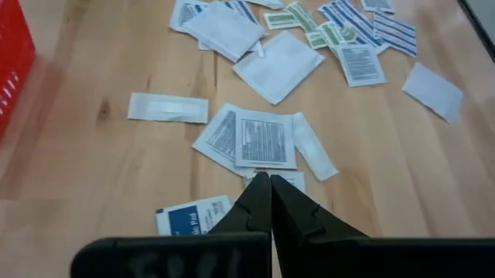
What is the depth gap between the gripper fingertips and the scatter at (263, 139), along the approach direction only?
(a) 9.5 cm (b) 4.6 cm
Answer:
a
